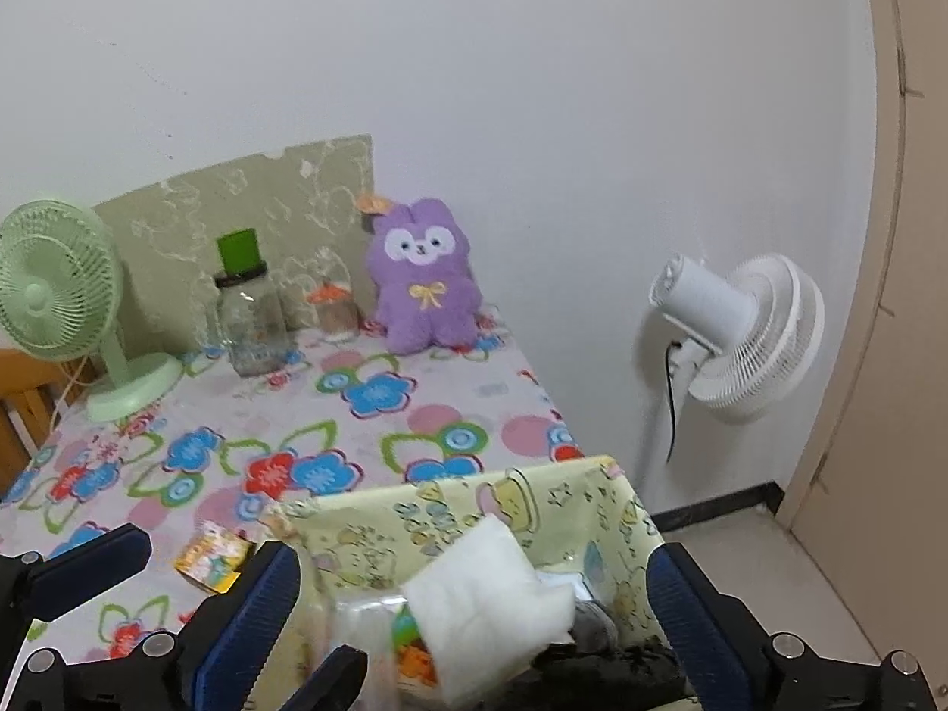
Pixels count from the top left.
**Question:** In a Ken Burns effect going from the purple plush toy to the white floor fan, does the view drift right or left?
**Answer:** right

**Question:** Suppose a gust pushed the purple plush toy leftward in the camera's view. Would that bring it nearer to the white floor fan side to side?
**Answer:** no

